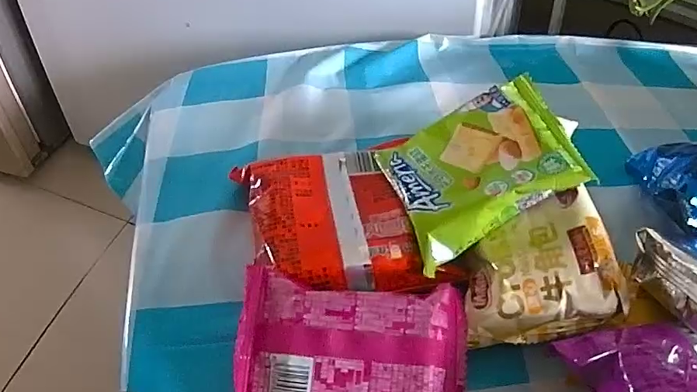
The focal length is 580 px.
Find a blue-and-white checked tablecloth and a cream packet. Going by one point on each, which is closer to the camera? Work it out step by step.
Blue-and-white checked tablecloth: pixel (313, 98), depth ~ 35.8 cm
Cream packet: pixel (546, 277), depth ~ 21.1 cm
Compare the depths: 21.1 < 35.8
Closer: cream packet
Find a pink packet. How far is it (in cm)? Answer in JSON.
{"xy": [348, 374], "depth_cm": 21.1}
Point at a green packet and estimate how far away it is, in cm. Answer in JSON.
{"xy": [480, 164], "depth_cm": 23.2}
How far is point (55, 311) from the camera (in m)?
0.610
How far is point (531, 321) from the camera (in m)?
0.214
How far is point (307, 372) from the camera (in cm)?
21.2
